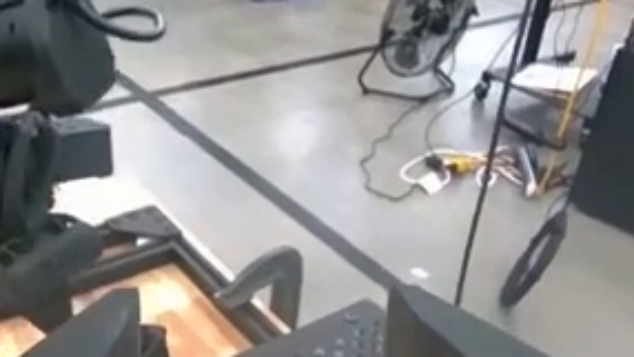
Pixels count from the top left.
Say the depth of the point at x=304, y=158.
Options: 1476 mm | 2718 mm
2718 mm
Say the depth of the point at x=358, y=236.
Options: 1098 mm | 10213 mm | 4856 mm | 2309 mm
2309 mm
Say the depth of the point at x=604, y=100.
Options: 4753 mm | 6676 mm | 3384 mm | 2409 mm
2409 mm
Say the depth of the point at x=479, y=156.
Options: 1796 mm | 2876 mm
2876 mm
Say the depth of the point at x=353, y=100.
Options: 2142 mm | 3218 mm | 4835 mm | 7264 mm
3218 mm
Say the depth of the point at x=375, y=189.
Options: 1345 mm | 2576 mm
2576 mm
